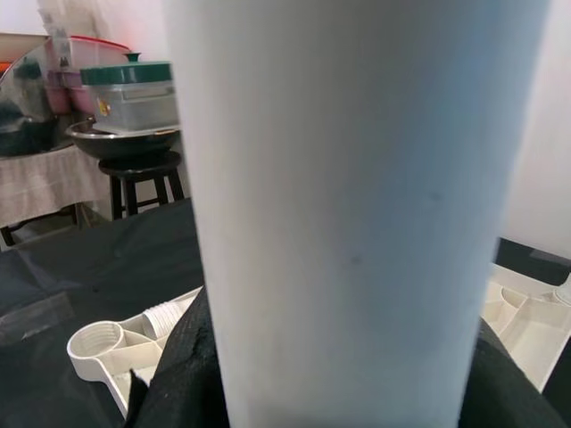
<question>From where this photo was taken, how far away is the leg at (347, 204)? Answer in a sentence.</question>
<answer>The leg at (347, 204) appears at a camera distance of 5.1 cm.</answer>
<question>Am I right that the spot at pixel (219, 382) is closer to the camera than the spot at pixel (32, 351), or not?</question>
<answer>Yes.</answer>
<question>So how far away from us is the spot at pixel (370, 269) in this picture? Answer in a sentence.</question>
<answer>In camera coordinates, the spot at pixel (370, 269) has a depth of 5.4 cm.</answer>
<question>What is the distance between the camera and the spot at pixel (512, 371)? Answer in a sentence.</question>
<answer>Relative to the camera, the spot at pixel (512, 371) sits at a depth of 6.6 cm.</answer>
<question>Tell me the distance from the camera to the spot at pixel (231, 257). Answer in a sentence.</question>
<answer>The picture puts the spot at pixel (231, 257) at a depth of 6.0 cm.</answer>
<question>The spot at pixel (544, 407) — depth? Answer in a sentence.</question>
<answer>The spot at pixel (544, 407) appears at a camera distance of 6.0 cm.</answer>
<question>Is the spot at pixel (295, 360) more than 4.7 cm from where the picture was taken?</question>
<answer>Yes.</answer>
